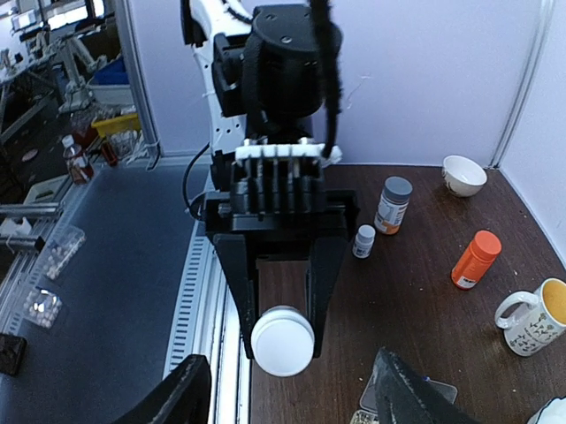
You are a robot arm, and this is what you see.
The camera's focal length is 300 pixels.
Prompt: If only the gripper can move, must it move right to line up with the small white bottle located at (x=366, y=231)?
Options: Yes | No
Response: Yes

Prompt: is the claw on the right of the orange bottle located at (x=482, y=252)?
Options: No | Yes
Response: No

